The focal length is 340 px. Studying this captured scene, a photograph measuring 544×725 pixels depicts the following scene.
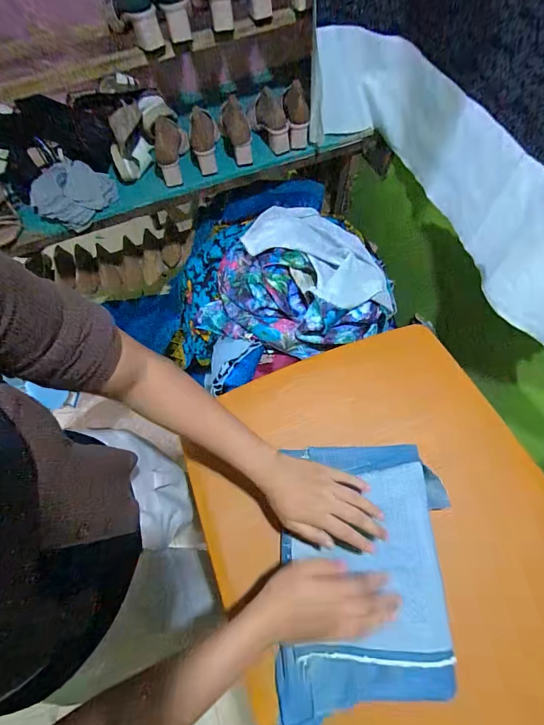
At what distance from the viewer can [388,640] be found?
39.3 centimetres

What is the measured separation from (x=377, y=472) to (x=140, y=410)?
314 mm

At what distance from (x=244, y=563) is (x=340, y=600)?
0.922ft

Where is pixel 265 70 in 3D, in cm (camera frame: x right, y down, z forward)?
(-1.9, -86.4, 101.3)

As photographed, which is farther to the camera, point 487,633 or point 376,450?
point 487,633

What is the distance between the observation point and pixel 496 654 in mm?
655

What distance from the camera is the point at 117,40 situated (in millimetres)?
839

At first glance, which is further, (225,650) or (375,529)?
(375,529)

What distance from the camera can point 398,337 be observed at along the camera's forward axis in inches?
23.39

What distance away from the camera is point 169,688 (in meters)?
0.30

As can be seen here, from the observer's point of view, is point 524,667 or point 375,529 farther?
point 524,667

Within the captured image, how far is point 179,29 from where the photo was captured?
2.608 ft

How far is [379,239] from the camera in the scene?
1165mm

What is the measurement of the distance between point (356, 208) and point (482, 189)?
1.394 feet

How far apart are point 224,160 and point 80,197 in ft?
1.30

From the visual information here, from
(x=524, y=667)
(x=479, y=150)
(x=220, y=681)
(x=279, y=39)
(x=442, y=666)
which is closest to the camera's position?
(x=220, y=681)

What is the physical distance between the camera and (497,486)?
0.75m

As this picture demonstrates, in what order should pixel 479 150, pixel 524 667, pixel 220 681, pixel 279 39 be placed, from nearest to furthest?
pixel 220 681 < pixel 524 667 < pixel 479 150 < pixel 279 39

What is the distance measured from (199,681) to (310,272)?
627 mm

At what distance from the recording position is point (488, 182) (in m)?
0.78

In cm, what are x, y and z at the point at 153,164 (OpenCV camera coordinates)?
(-32.2, -53.6, 92.1)

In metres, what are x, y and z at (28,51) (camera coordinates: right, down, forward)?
(-0.556, -0.709, 0.775)

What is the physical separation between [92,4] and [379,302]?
95.2 centimetres
